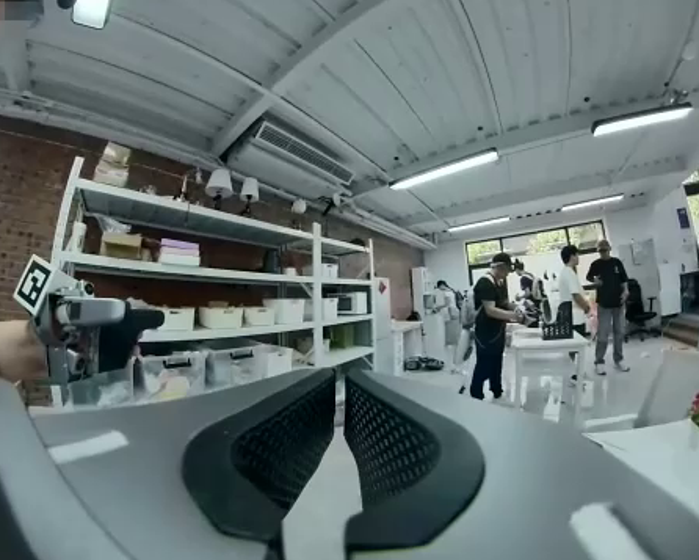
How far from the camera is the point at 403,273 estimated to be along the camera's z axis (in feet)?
17.625

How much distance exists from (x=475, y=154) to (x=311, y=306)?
7.404 ft

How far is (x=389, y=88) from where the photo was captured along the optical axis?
1.606 metres

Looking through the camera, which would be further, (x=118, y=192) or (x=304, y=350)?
(x=304, y=350)

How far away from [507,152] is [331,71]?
200.0cm

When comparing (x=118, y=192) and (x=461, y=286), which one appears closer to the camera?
(x=118, y=192)

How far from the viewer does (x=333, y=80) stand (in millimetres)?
1505

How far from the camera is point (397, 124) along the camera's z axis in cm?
207.9

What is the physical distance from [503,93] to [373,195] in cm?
247.1

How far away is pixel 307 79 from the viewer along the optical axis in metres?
1.469

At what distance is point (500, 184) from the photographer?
3.375 meters

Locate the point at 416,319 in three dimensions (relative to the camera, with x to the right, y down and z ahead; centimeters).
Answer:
(141.6, 84.4, 500.2)

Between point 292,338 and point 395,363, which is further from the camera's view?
point 395,363

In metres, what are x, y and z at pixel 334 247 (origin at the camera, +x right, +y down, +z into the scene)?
(-0.176, -0.390, 2.788)

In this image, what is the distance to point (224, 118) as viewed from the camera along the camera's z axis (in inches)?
69.37

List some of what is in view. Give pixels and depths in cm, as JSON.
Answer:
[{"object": "shelves", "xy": [231, 334], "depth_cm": 158.0}]

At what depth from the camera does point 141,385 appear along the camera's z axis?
1112 mm

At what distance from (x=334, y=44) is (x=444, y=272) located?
5.719 metres
